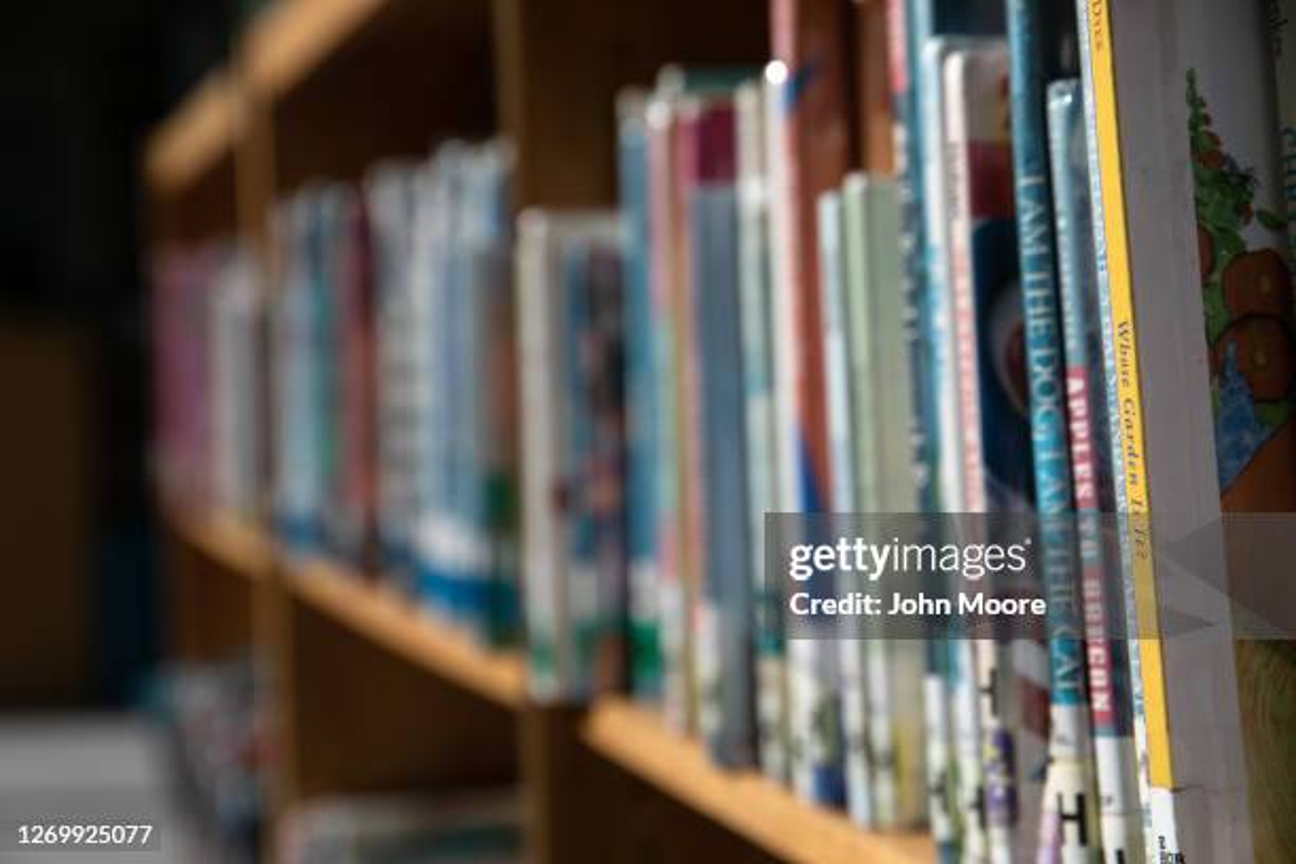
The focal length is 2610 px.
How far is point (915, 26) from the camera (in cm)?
90.5
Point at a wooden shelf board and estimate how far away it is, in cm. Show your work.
Pixel: (409, 632)
Edges: (289, 568), (524, 693)
Apparent span = sqrt((524 - 289)^2 + (693 - 568)^2) = 266 px
True span ≈ 14.7 cm
Depth = focal length * true span / apparent span = 2610 * 14.7 / 266 = 144.2 cm
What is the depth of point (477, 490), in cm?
134.2
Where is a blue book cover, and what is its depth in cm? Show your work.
Pixel: (721, 443)
Edges: (708, 106), (733, 761)
Apparent span = sqrt((733 - 708)^2 + (761 - 106)^2) = 655 px
True span ≈ 26.3 cm
Depth = focal length * true span / apparent span = 2610 * 26.3 / 655 = 104.8 cm
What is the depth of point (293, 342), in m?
1.753
